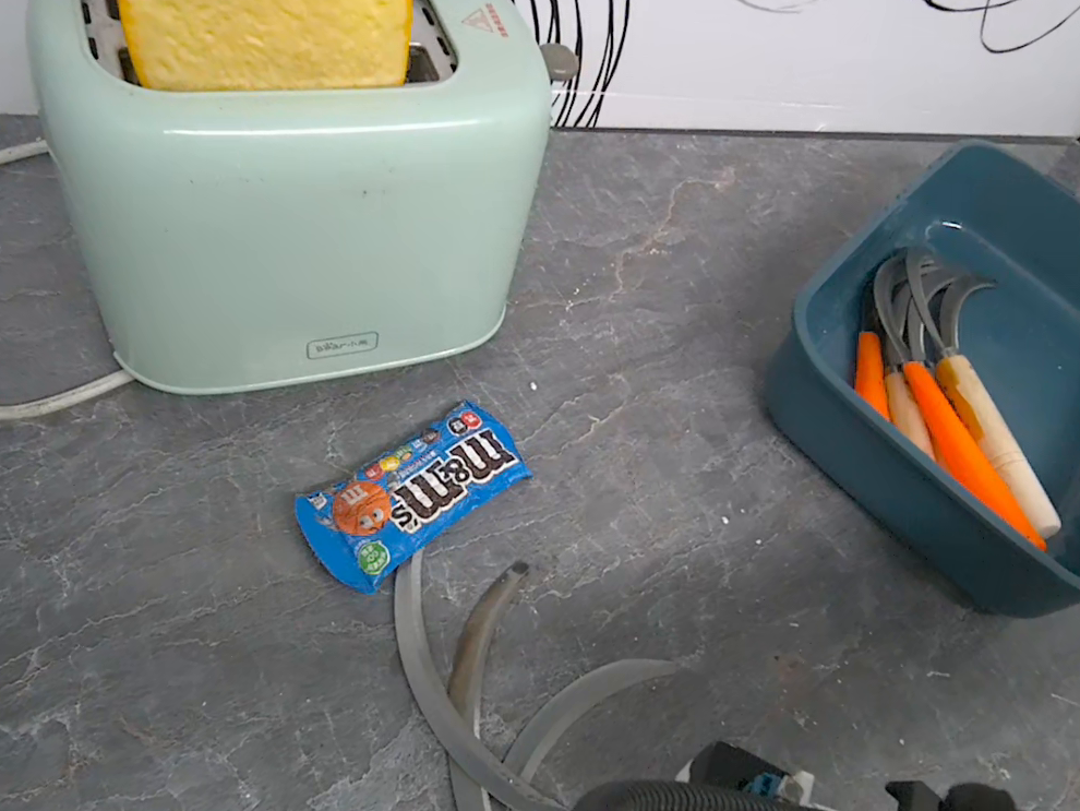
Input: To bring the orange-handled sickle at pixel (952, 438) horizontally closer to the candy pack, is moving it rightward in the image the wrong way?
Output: yes
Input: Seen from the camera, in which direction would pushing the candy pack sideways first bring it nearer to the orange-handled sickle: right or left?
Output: right
